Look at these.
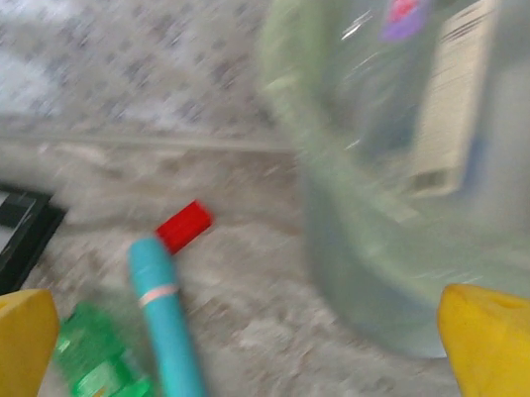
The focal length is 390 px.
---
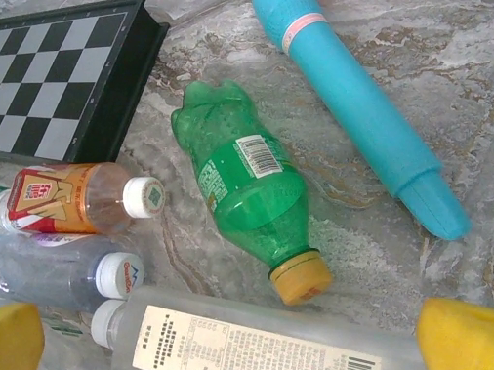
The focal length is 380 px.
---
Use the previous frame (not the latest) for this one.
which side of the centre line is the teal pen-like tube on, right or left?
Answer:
left
